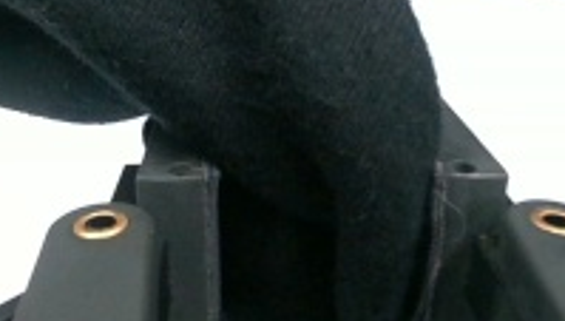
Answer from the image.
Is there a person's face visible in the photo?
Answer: No, there is not.
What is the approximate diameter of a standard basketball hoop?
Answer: About 46 centimetres (18 inches).
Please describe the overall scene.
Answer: A dark, soft-looking piece of fabric hangs between the two dark jaws of a gripper and drapes upward and off to the left. Gold-coloured rings surround holes in the gripper parts at the lower left and right. The background is plain and bright white.
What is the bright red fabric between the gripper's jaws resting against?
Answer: The fabric between the jaws is not bright red; it is very dark, nearly black.
Which has more distance from the camera: the surface at (21, 134) or the cloth near (231, 44)?
Answer: surface at (21, 134)
